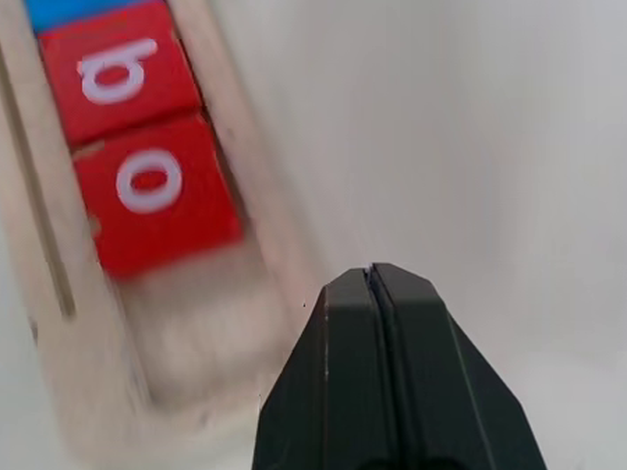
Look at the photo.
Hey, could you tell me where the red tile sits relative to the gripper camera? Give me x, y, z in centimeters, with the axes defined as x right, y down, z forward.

(-5.2, -3.8, 13.0)

